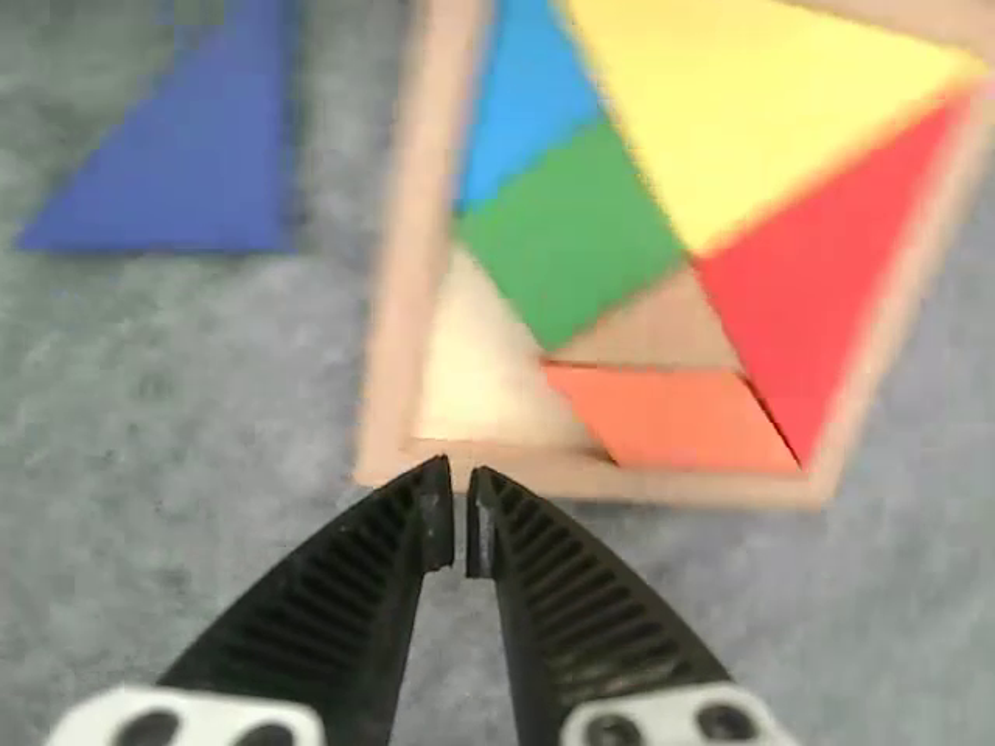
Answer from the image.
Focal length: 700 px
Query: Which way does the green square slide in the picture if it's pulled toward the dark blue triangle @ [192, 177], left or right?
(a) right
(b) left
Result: (b) left
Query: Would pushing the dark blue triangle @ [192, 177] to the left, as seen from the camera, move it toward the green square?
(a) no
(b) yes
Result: (a) no
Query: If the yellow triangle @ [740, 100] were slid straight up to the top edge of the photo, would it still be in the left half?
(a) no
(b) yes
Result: (a) no
